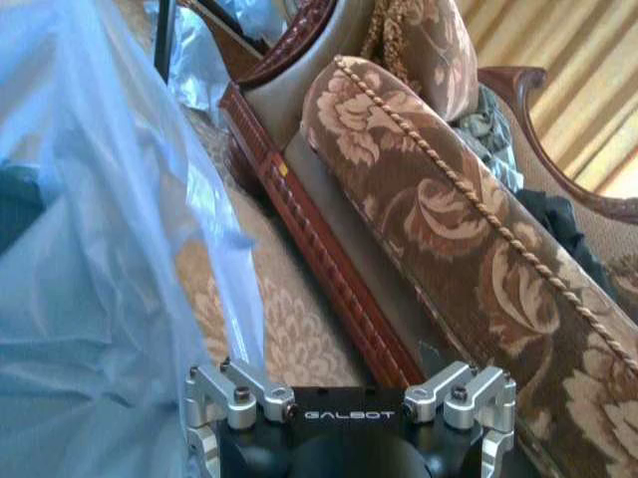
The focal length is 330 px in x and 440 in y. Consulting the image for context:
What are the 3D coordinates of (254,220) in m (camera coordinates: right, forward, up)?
(-0.193, 0.932, 0.055)

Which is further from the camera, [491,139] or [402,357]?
[491,139]

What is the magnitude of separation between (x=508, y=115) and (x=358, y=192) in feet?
3.61

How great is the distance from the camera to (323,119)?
72.1cm

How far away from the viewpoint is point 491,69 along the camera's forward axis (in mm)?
1507

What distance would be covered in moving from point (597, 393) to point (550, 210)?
2.010ft

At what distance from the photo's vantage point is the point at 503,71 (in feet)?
4.87

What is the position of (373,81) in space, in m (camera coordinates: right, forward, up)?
(0.111, 0.699, 0.268)

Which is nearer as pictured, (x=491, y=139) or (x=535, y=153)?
(x=491, y=139)

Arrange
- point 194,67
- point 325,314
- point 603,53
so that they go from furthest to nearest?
point 603,53, point 194,67, point 325,314

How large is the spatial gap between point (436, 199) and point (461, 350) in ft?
0.68

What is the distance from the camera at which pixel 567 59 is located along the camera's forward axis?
1934 mm

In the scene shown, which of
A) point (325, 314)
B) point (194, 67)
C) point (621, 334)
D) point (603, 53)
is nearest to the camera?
point (621, 334)

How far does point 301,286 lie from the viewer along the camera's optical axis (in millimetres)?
900

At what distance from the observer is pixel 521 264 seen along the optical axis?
540 mm

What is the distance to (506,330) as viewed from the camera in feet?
1.74

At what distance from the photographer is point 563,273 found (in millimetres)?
528

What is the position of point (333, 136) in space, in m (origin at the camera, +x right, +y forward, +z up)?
(0.025, 0.708, 0.179)

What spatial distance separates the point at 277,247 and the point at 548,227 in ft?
2.62

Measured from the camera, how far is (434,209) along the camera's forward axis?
0.60 m

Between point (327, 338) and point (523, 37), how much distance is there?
83.89 inches

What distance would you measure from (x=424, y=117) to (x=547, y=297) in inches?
13.20

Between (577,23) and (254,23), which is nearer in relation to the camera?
(254,23)
